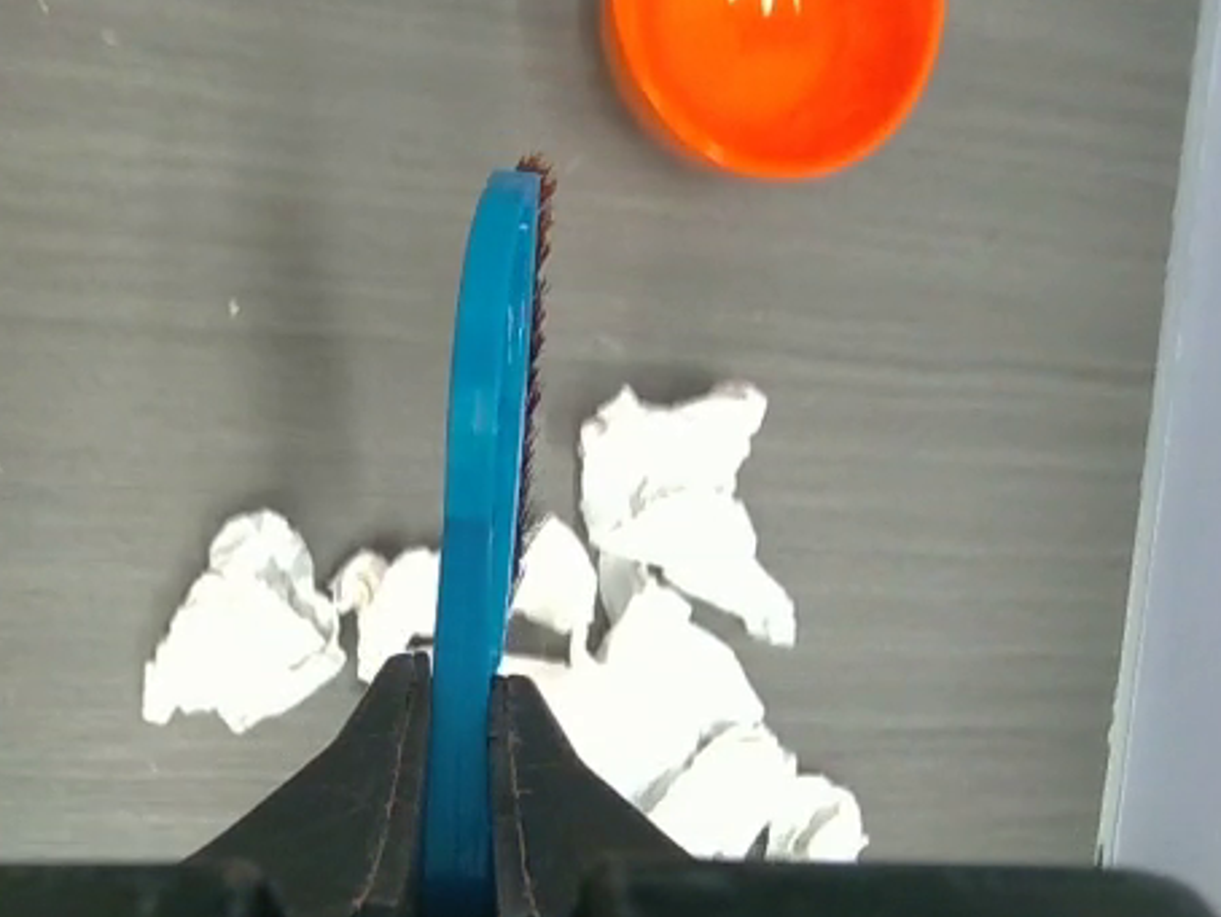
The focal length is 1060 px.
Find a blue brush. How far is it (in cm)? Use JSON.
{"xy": [496, 334], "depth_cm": 14.4}
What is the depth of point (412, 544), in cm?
36.7
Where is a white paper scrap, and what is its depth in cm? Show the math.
Position in the image: (246, 652)
Endpoints: (183, 602), (327, 680)
Size in the image = sqrt((327 - 183)^2 + (680 - 602)^2) = 164 px
Actual size: about 5.5 cm
Depth = focal length * actual size / size in the image = 1060 * 5.5 / 164 = 35.5 cm
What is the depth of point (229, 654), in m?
0.345
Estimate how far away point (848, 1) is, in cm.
34.8
